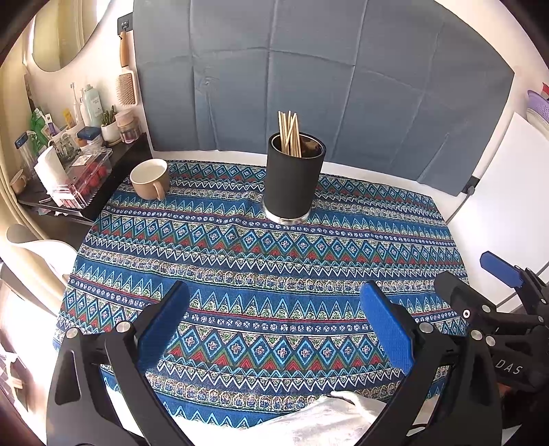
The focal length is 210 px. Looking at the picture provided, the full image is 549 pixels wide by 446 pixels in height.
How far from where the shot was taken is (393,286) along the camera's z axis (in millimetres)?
372

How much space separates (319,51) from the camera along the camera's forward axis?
357mm

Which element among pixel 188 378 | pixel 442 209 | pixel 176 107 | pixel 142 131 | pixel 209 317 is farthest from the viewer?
pixel 442 209

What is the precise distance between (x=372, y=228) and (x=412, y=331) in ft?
1.454

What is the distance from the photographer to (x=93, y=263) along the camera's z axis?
0.326m

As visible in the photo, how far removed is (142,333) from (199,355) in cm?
26.6

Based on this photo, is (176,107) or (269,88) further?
(176,107)

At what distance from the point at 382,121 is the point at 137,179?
646 mm

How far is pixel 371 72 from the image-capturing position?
374 mm

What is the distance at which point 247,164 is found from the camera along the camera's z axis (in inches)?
22.99

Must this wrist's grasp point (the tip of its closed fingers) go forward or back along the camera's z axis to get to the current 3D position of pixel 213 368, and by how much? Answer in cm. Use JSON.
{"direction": "forward", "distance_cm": 12.4}

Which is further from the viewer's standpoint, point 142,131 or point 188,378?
point 142,131

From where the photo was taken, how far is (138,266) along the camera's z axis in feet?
1.129

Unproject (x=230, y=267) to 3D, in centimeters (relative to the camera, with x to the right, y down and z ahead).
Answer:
(-7.8, 7.9, 37.0)

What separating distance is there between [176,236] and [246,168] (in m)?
0.263

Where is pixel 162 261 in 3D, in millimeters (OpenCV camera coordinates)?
(-211, 73, 358)

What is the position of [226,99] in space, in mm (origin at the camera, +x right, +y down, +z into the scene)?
(-120, -321, 473)

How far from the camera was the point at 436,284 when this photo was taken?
0.112 m

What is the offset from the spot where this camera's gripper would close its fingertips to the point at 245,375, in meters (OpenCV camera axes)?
(-0.042, 0.191, 0.124)

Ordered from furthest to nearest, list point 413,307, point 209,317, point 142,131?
point 142,131 > point 413,307 > point 209,317

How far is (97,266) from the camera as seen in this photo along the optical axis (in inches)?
12.76

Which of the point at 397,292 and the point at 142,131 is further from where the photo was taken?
the point at 142,131

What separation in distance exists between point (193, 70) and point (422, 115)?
0.626 meters

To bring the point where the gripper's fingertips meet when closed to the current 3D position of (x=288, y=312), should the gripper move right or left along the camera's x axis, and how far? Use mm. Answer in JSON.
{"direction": "right", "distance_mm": 25}

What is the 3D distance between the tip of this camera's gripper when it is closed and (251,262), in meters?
0.255

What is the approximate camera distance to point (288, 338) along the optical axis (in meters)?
0.299

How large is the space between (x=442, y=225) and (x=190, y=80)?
836 millimetres
